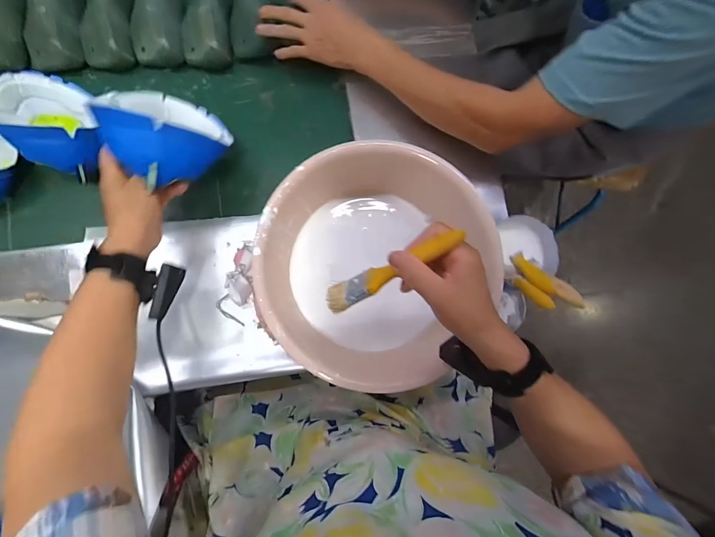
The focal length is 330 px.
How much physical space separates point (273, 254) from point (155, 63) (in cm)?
42.6

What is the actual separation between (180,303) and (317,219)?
24.5cm

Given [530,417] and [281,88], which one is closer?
[530,417]

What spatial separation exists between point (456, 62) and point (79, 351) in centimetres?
65.8

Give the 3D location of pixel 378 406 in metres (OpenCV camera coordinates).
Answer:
(0.032, 0.216, 0.511)

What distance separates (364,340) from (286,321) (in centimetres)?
18.4

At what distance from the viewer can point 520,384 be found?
1.020 ft

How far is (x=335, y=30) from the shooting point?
19.70 inches

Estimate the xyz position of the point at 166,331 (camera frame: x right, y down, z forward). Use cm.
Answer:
(-28.0, 9.3, 48.0)

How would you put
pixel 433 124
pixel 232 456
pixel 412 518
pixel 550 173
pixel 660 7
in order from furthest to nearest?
pixel 550 173
pixel 433 124
pixel 232 456
pixel 660 7
pixel 412 518

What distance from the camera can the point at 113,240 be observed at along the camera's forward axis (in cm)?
36.9

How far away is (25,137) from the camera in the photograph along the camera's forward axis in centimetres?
45.2

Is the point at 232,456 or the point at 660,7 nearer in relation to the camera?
the point at 660,7

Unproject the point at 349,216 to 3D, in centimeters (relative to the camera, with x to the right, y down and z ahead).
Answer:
(-1.3, -8.2, 52.1)

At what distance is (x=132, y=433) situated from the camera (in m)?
0.420

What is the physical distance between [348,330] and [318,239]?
16.4 centimetres

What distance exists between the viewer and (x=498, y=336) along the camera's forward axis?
0.310 metres

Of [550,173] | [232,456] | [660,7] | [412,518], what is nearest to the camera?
[412,518]

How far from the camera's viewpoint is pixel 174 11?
548 millimetres

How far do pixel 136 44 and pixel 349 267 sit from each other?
51.8 centimetres

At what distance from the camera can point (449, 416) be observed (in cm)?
50.2

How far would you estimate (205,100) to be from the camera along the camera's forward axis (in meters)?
0.563

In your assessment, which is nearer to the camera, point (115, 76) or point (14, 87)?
point (14, 87)
